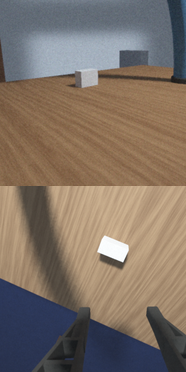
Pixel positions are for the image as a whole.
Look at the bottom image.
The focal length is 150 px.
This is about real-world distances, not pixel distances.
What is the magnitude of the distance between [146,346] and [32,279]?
162.3 cm

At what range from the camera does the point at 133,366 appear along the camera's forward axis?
186.3 centimetres

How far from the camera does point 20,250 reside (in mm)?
487

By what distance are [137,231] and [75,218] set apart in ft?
0.569

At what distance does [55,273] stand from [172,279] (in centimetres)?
37.3

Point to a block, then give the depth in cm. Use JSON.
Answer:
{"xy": [113, 248], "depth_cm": 36.9}

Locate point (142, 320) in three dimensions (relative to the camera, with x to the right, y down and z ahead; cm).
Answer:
(18.0, 14.9, 51.6)

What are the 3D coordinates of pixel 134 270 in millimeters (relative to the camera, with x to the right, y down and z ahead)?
(125, -27, 441)

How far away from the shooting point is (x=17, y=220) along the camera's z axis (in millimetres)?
445

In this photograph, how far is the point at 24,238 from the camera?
0.466 meters

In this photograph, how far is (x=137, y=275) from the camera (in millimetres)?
445

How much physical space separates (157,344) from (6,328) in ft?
6.527

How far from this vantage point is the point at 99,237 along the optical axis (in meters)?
0.419

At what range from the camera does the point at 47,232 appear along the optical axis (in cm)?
44.3

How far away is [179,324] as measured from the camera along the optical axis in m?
0.494
